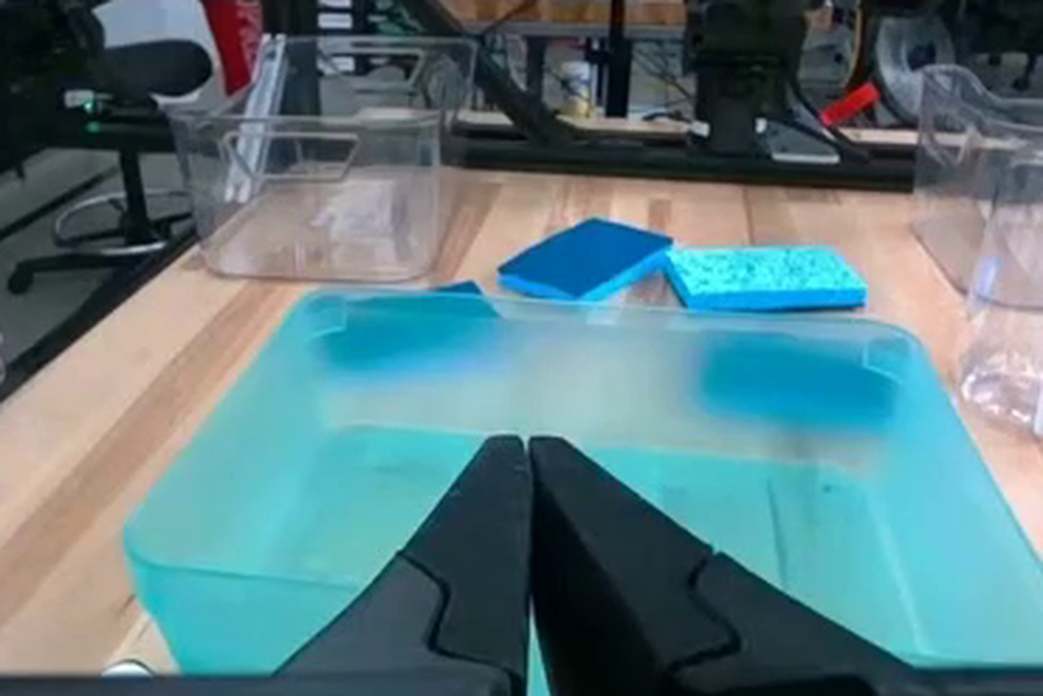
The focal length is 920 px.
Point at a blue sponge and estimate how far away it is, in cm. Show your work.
Location: (723, 277)
Endpoints: (672, 278), (861, 278)
Span in pixels = 861 − 672 = 189 px
True span ≈ 10.9 cm
Depth = focal length × true span ÷ span in pixels = 920 × 10.9 ÷ 189 = 53.1 cm
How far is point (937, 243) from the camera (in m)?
0.578
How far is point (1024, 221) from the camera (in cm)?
38.4
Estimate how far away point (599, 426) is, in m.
0.414
